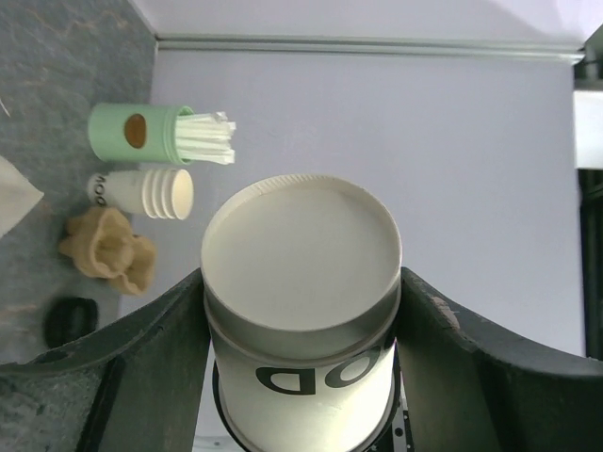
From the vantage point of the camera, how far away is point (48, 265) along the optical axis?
0.626 metres

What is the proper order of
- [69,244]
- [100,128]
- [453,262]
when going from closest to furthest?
[69,244] → [100,128] → [453,262]

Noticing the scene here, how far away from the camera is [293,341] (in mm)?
111

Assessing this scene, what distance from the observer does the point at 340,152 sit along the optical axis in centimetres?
89.5

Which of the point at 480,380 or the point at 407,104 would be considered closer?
the point at 480,380

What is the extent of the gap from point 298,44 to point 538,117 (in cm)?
55.3

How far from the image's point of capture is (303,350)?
11.3cm

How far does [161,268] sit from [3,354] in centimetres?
36.1

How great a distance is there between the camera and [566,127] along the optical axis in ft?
2.819

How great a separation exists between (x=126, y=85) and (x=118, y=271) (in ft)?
1.235

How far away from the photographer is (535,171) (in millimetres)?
851

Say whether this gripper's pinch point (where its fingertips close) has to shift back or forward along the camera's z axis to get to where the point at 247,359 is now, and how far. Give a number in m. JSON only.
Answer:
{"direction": "back", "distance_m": 0.029}

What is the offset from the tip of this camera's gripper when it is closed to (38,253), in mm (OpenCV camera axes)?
(-390, 22, 455)

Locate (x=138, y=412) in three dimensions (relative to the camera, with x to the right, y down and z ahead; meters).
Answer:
(-0.032, 0.037, 0.079)

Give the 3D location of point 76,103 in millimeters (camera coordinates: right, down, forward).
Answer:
(-368, -202, 669)

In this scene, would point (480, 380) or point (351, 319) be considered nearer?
point (480, 380)

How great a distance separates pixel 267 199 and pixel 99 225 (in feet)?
1.905

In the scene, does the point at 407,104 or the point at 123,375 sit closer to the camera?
the point at 123,375

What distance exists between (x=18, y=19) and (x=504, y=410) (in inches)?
27.55

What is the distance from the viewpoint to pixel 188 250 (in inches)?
35.05

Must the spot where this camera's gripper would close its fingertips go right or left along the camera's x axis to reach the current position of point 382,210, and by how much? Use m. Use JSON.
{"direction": "right", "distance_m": 0.026}

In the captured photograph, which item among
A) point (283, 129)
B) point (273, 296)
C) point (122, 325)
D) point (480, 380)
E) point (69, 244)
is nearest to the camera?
point (480, 380)

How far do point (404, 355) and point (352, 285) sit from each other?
30 mm

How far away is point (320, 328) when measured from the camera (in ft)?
0.358

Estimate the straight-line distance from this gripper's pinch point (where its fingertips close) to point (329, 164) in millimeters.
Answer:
762

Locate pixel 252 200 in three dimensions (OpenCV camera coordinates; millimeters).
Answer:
(-17, -9, 139)

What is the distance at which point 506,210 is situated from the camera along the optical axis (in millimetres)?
844
